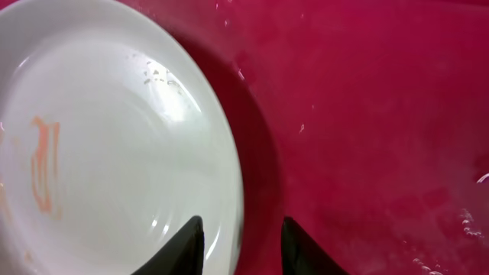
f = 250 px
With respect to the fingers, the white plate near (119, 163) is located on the left.
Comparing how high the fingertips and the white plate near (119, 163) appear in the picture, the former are lower.
